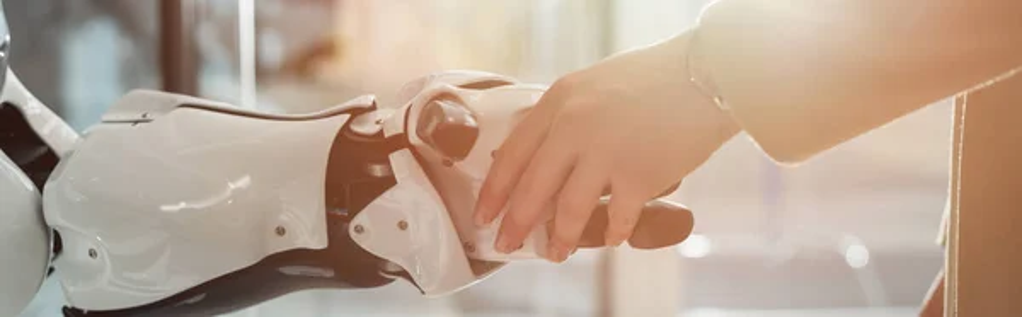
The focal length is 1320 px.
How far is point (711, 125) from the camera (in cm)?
84.4
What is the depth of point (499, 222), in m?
0.89
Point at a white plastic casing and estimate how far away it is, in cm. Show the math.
Pixel: (184, 198)
Edges: (62, 236), (348, 116)
Size in pixels = √((348 - 62)² + (236 - 116)²) = 310 px
Real size ≈ 21.0 cm
Distance = focal length · real size / size in pixels = 1320 · 21.0 / 310 = 89.4 cm
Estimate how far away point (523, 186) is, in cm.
86.0
